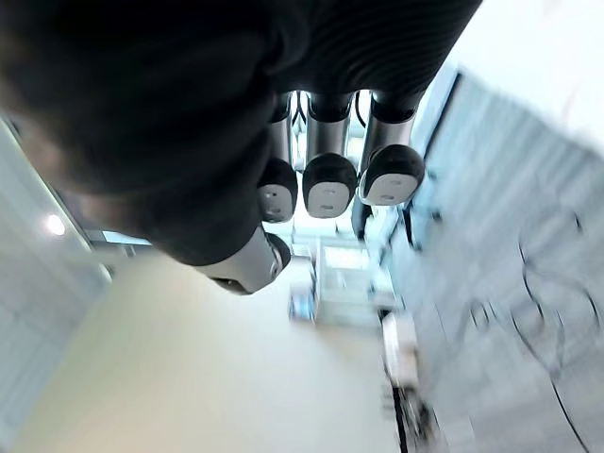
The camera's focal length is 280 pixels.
measured depth of the point at (x=526, y=285) ... 1.057m.
the point at (x=335, y=121) camera range ... 0.099m.
lens-to-point at (x=239, y=415) distance ... 1.773m.
camera proximity the point at (x=545, y=237) vs the point at (x=242, y=229) ... The point at (x=242, y=229).
3D distance between the point at (x=348, y=181) and the point at (x=335, y=121) ... 0.022m.
larger camera distance the point at (x=76, y=140) or the point at (x=348, y=181) ... The point at (x=348, y=181).
Distance (the point at (x=239, y=415), the point at (x=242, y=229)) ... 2.040m.
